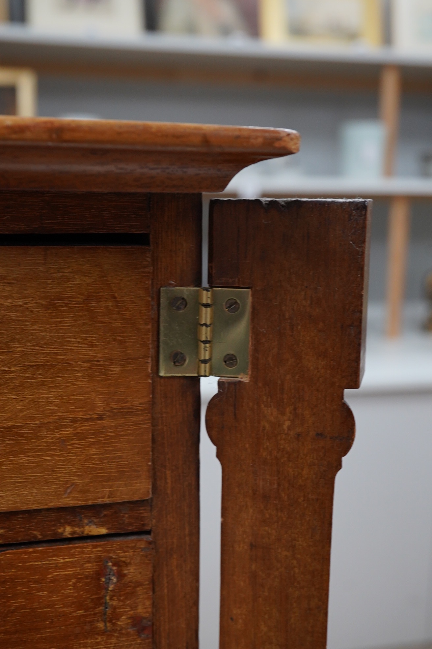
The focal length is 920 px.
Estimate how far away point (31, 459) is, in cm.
38.9
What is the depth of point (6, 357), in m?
0.39
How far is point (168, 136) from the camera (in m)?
0.36
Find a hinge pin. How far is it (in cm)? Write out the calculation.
Location: (205, 331)
Edges: (204, 376), (206, 287)
Size in the image = √((206 − 204)² + (376 − 287)²) = 89 px
Actual size ≈ 3.8 cm
Distance = focal length × actual size ÷ size in the image = 920 × 3.8 ÷ 89 = 39.3 cm
